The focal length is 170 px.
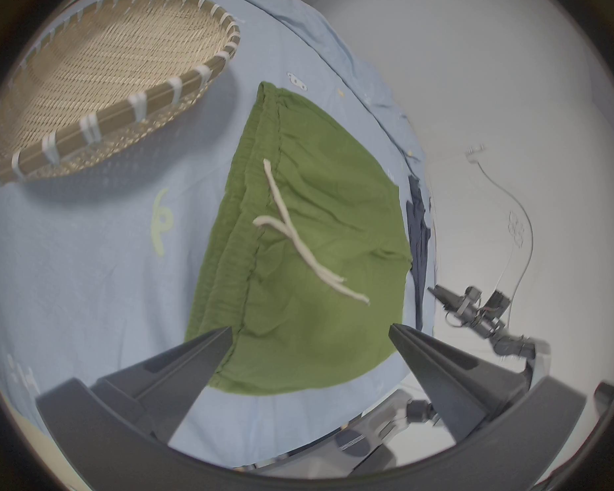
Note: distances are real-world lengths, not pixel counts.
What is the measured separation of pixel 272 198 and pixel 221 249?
7.1 centimetres

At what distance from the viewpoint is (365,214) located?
322 mm

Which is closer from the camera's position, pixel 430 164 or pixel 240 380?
pixel 240 380

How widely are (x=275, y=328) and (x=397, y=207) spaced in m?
0.50

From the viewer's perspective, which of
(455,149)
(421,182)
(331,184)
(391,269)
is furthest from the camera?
(455,149)

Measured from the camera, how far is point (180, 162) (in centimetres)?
12.7

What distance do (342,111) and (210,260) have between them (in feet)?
1.45

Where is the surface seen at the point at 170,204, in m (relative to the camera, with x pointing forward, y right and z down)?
(0.121, -0.117, -0.035)

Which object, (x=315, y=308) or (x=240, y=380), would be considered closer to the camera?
(x=240, y=380)

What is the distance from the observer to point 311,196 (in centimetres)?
20.4

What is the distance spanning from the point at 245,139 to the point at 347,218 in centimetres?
17.8

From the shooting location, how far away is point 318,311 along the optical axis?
198mm

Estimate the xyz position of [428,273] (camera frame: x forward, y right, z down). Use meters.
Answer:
(0.753, 0.622, 0.144)

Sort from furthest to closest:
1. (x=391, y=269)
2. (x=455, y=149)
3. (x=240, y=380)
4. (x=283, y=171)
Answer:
(x=455, y=149) → (x=391, y=269) → (x=283, y=171) → (x=240, y=380)

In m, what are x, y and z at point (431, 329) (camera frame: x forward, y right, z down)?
(0.739, 0.677, 0.458)

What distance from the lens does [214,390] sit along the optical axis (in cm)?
11.8

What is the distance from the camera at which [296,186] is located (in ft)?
0.61

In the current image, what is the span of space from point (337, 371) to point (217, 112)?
14.22 inches

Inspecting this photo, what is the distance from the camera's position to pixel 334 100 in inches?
13.24

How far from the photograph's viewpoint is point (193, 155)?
0.445ft

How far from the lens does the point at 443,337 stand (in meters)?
0.72

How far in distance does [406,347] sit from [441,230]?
1208 mm

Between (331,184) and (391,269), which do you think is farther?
(391,269)
